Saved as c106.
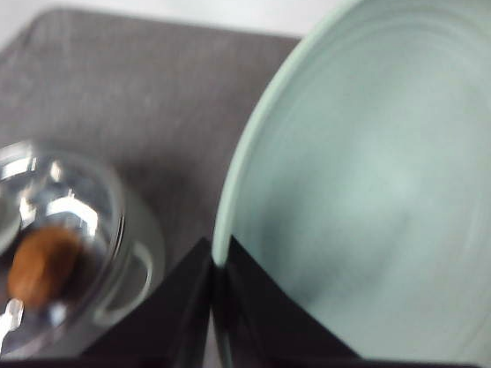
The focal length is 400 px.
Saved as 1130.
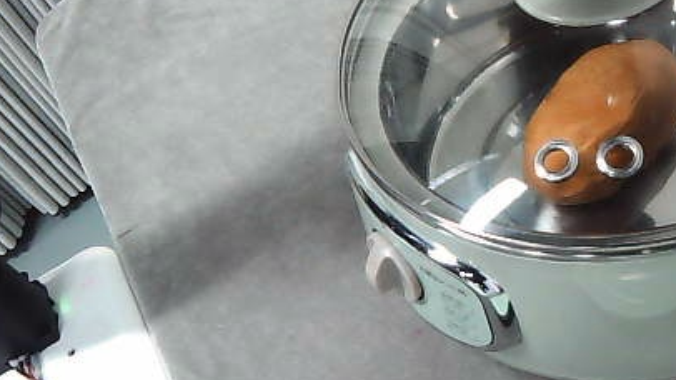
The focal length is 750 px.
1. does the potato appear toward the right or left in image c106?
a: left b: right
a
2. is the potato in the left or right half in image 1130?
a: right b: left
a
